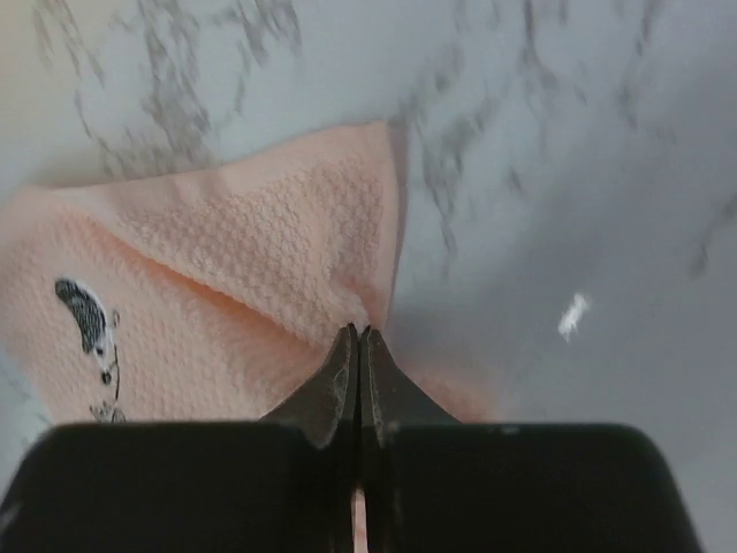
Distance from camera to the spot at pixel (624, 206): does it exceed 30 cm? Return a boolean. false
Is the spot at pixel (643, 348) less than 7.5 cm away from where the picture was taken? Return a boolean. false
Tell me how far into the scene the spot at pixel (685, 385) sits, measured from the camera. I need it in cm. approx. 12 cm
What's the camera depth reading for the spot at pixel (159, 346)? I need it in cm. approx. 18 cm
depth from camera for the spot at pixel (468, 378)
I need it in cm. approx. 15 cm
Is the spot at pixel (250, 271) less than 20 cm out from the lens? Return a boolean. true
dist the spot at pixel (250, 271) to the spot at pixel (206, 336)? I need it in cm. approx. 3 cm
